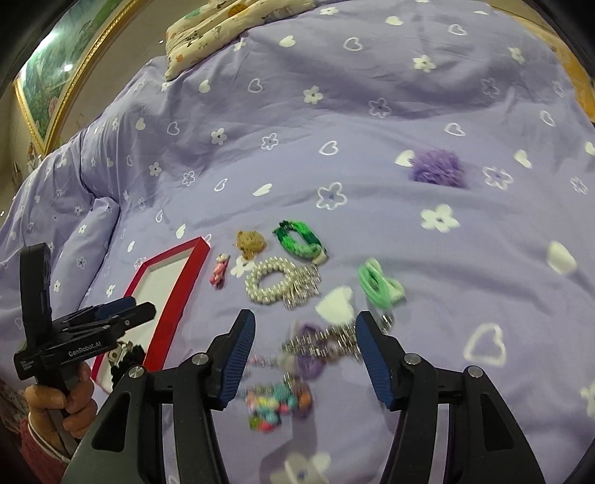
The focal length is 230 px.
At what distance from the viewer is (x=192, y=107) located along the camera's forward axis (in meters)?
0.453

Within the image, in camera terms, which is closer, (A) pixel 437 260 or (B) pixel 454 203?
(A) pixel 437 260

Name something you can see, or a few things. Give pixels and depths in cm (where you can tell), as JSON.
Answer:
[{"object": "silver chain", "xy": [319, 344]}, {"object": "patterned pillow", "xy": [222, 26]}, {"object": "purple fuzzy scrunchie", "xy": [439, 167], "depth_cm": 23.0}, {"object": "bedspread", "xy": [334, 111], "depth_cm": 40.4}]

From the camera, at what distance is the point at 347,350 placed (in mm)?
173

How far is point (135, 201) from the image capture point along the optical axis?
0.619 meters

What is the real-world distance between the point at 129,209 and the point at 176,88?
46.4 cm

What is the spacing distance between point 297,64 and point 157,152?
445 mm

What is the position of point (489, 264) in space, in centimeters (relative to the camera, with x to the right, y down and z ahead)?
(16.8, 0.8, 15.5)

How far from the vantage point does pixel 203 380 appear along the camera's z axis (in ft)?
0.219

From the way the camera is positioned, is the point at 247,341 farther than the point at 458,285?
No

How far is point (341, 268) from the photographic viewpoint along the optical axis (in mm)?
231

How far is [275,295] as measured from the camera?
0.236 m

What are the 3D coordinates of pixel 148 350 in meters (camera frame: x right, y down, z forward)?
(-0.188, 0.116, 0.214)

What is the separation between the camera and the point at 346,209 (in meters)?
0.283

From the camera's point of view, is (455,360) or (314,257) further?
(314,257)

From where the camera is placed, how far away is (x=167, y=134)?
480 millimetres

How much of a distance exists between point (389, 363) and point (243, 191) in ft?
1.340

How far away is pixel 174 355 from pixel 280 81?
0.552m
